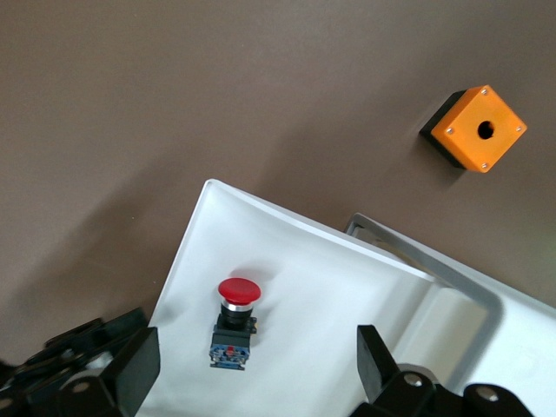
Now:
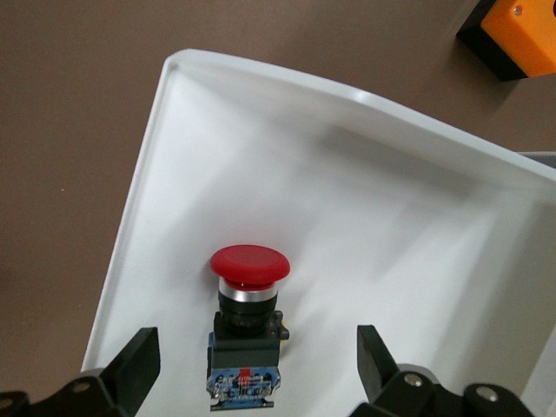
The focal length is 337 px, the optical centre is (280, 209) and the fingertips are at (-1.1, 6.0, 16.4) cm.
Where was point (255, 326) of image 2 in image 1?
[238, 324]
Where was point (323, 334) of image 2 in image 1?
[281, 335]
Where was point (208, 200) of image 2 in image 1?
[222, 254]
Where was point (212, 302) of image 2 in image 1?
[218, 308]
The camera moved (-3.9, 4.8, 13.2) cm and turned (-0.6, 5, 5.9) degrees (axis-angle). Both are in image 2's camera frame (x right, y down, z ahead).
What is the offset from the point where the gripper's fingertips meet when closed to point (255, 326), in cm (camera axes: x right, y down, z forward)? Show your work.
Same point in image 1: (238, 324)
Lens distortion: small
Without the rotation = (238, 324) rotated by (0.6, -5, -5.9) degrees = (220, 327)
Shift in x = 220 - 255 = -35 px
Pixels from centre = 220 - 280 = -60 px
Depth = (focal length × move right - pixels from centre × move ahead) / shift = (337 × (-3.9) - (-60) × 13.2) / (-35) = (-1314.3 - (-792)) / (-35) = -522.3 / (-35) = 14.9 cm
Right of the camera = (x - centre x) × depth / focal length = (255 - 280) × 14.9 / 337 = -1.1 cm
Down from the camera = (y - centre y) × depth / focal length = (326 - 209) × 14.9 / 337 = 5.2 cm
Offset = (right, down, depth) - fingertips = (-1.1, 5.2, 14.9) - (-1.1, 6.0, 16.4) = (0.0, -0.8, -1.5) cm
Between the fingers? maybe
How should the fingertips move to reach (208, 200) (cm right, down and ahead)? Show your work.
Same point in image 1: (222, 254)
Lens distortion: small
Without the rotation = (222, 254) rotated by (0.6, -5, -5.9) degrees = (196, 259)
Shift in y = 259 - 200 = 59 px
Pixels from centre = 259 - 209 = 50 px
Depth = (focal length × move down - pixels from centre × move ahead) / shift = (337 × 4.8 - 50 × 13.2) / 59 = (1617.6 - 660) / 59 = 957.6 / 59 = 16.2 cm
Right of the camera = (x - centre x) × depth / focal length = (208 - 280) × 16.2 / 337 = -3.5 cm
Down from the camera = (y - centre y) × depth / focal length = (200 - 209) × 16.2 / 337 = -0.4 cm
Offset = (right, down, depth) - fingertips = (-3.5, -0.4, 16.2) - (-1.1, 6.0, 16.4) = (-2.4, -6.4, -0.2) cm
Between the fingers? no
